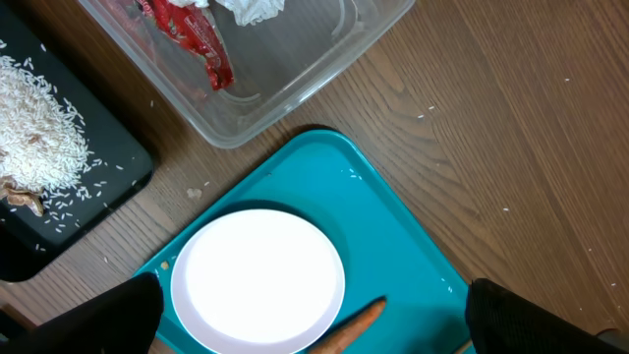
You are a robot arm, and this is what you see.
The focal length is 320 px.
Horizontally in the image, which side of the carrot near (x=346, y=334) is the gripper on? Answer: left
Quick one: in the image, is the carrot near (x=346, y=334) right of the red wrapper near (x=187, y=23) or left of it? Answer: right
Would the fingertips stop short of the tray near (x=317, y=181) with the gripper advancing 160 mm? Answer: Yes
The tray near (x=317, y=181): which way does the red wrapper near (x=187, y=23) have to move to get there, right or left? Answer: right
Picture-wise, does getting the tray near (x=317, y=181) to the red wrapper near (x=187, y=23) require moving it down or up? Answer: up
